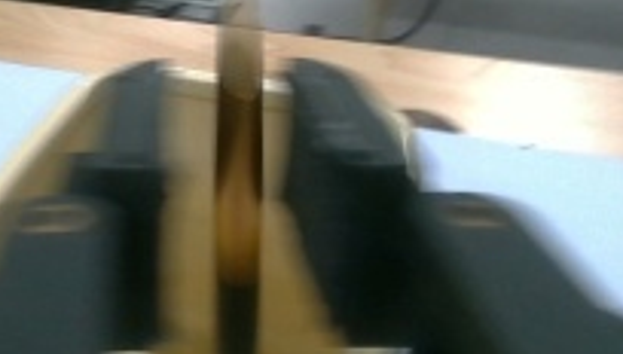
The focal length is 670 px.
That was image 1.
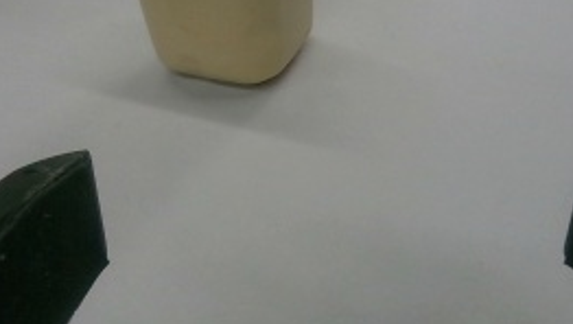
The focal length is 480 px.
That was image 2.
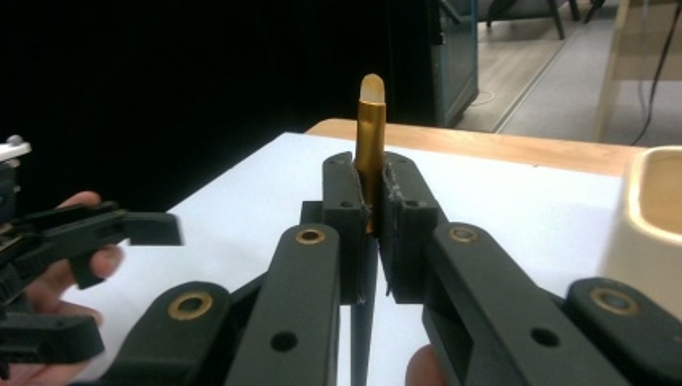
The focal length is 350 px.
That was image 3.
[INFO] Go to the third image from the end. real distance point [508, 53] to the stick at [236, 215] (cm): 168.0
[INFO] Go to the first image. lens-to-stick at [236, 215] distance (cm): 10.2
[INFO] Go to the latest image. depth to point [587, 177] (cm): 35.0
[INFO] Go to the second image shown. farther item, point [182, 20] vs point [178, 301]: point [182, 20]
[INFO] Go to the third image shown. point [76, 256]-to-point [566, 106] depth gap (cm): 165.9
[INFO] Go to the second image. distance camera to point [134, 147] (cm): 24.8
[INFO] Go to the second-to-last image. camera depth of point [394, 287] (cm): 17.6
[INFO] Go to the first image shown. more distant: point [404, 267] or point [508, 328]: point [404, 267]
